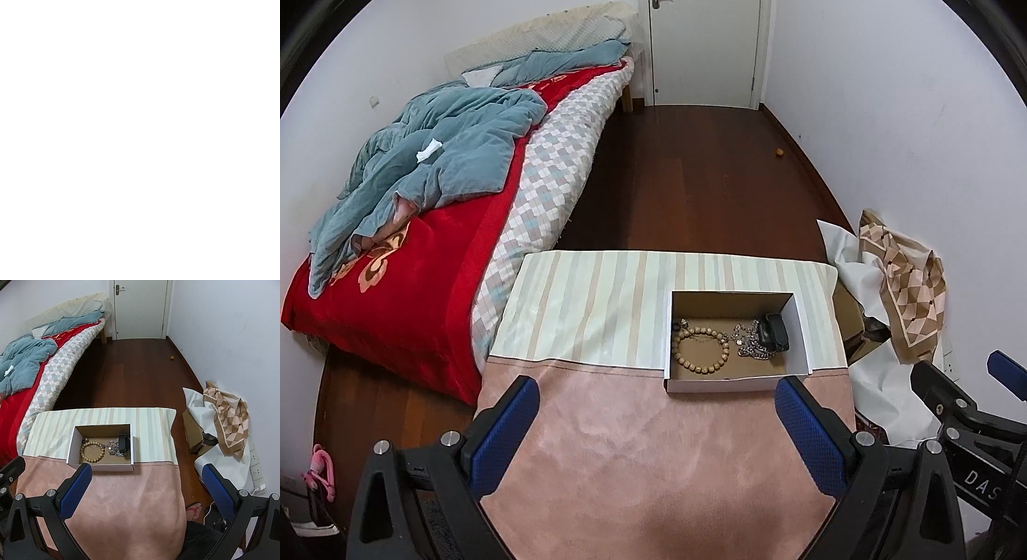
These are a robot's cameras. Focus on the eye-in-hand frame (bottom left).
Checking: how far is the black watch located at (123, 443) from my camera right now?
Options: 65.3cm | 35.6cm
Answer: 35.6cm
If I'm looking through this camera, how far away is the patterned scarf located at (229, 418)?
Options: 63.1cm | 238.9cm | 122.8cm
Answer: 63.1cm
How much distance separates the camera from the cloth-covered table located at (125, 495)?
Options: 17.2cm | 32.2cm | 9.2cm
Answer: 32.2cm
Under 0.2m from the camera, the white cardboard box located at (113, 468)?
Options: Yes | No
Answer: No
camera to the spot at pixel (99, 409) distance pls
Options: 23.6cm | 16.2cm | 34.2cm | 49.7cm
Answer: 49.7cm
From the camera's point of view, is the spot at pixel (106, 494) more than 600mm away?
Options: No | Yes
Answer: No
